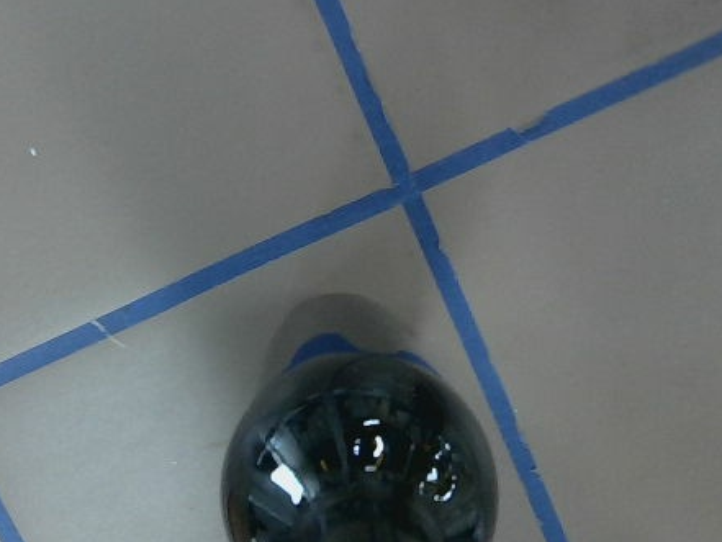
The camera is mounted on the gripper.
Q: between pixel (434, 197) and pixel (385, 441) which is further from camera
A: pixel (434, 197)
Q: Tell me how far it is between pixel (161, 33) and pixel (434, 197). Report lengths in centimeters.
A: 14.0 cm
Q: I need to know if pixel (694, 48) is closer than 51 cm to the camera.
A: yes
Q: Does the gap between the lens and pixel (87, 496) exceed 80 cm?
A: no
Q: Report the depth value at pixel (161, 33). Report lengths in centimeters.
A: 33.1 cm
Q: Give me the depth of pixel (156, 403). Report lengths in centimeters.
A: 34.6 cm
Q: distance camera pixel (387, 369)
Report lengths in centimeters.
A: 19.8 cm
Q: how far pixel (87, 496) from pixel (156, 403)
Report lengths in centimeters.
A: 5.7 cm
